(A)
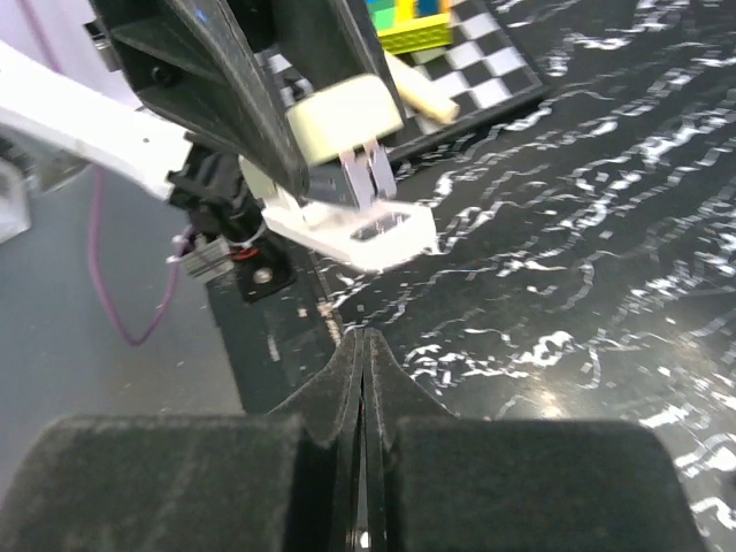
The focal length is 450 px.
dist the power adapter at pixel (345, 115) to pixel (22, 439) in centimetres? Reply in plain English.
Close to 65.0 cm.
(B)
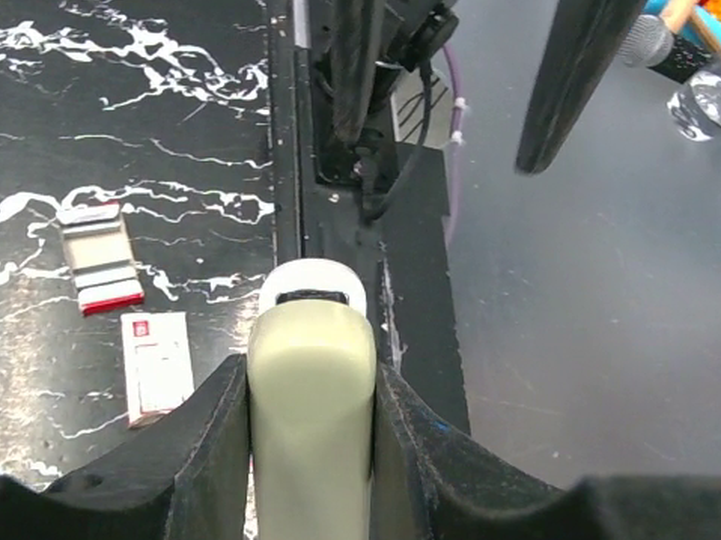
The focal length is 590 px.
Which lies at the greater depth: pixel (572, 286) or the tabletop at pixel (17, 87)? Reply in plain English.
Pixel (572, 286) is further.
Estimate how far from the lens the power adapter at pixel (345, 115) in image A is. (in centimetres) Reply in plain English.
11.6 cm.
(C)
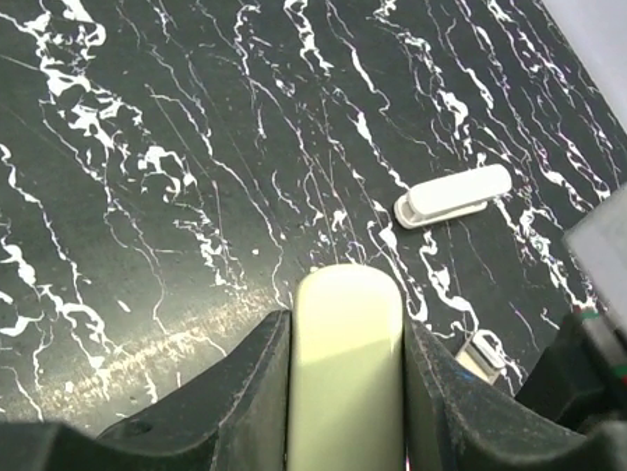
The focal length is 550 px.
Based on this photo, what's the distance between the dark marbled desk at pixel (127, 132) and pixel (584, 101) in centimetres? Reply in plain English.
That's roughly 55.3 cm.
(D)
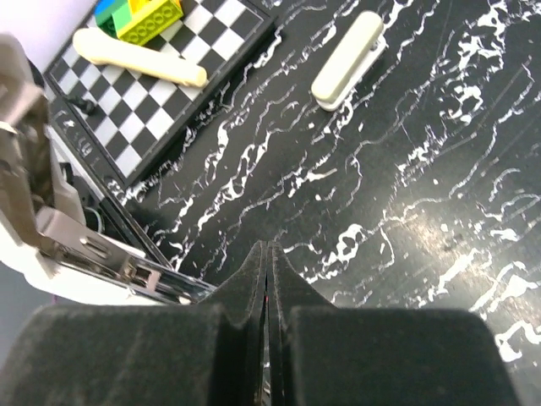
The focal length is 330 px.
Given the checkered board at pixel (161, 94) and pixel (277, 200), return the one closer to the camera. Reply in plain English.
The closer one is pixel (277, 200).
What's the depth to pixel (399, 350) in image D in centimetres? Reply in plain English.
About 3.1 cm from the camera.
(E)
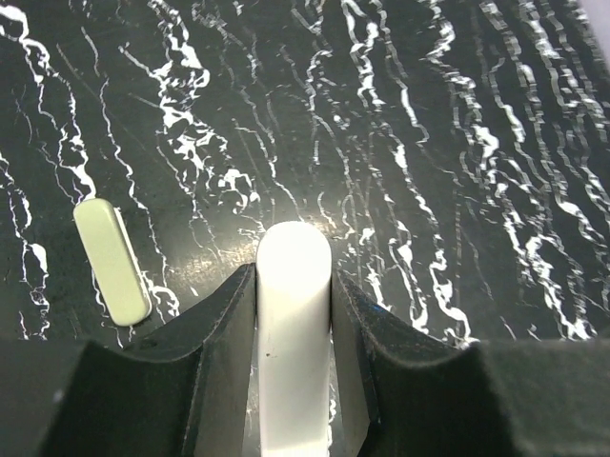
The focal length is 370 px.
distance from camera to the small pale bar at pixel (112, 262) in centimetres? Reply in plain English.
Roughly 29.0 cm from the viewpoint.
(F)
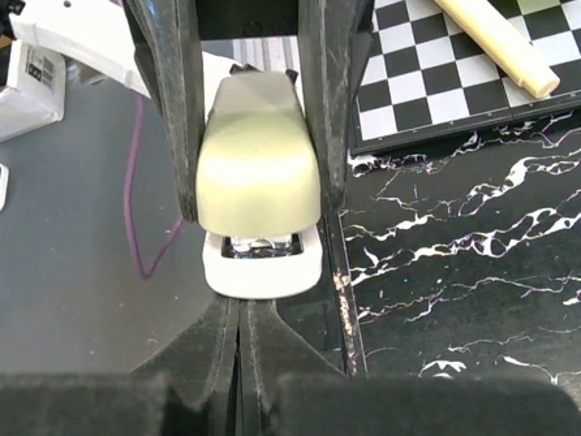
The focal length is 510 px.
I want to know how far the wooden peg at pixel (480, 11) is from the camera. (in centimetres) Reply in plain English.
The depth is 53.2 cm.
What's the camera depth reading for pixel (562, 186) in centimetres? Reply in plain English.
About 48.9 cm from the camera.
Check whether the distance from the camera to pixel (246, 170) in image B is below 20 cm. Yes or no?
no
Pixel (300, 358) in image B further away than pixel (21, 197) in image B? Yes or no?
no
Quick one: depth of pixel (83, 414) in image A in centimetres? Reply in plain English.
It's about 54.0 cm away.
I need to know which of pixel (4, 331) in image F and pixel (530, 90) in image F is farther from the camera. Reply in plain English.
The more distant is pixel (4, 331) in image F.
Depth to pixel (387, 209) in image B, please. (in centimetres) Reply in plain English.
Close to 45.8 cm.
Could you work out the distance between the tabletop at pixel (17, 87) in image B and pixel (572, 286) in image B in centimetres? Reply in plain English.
I get 45.8 cm.
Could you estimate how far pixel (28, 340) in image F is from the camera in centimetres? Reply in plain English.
It's roughly 61.3 cm from the lens.
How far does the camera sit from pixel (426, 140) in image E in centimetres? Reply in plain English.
43.7 cm, roughly.
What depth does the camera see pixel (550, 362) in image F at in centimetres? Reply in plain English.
Approximately 43.5 cm.
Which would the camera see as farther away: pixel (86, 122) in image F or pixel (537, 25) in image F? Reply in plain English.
Looks like pixel (86, 122) in image F.
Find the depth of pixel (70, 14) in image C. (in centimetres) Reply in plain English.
Around 43.9 cm.
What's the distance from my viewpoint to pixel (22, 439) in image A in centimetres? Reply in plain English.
Around 55.0 cm.
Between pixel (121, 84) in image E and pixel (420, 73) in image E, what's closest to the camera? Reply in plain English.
Pretty sure it's pixel (121, 84) in image E.
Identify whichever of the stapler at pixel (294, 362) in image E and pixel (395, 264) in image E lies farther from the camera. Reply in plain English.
Pixel (395, 264) in image E.
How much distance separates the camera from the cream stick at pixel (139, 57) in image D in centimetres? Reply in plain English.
The cream stick at pixel (139, 57) in image D sits about 45.9 cm away.
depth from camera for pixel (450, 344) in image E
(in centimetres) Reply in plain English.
I'd say 39.7 cm.
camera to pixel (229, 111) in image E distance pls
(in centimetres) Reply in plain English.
38.4 cm or so.
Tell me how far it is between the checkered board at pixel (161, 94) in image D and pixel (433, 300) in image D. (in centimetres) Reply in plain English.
I'd say 43.1 cm.
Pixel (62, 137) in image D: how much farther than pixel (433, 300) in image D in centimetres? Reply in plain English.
23.5 cm, approximately.
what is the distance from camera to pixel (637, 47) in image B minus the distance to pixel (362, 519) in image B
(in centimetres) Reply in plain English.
50.4 cm, approximately.
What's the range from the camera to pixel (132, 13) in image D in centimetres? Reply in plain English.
Maybe 47.1 cm.
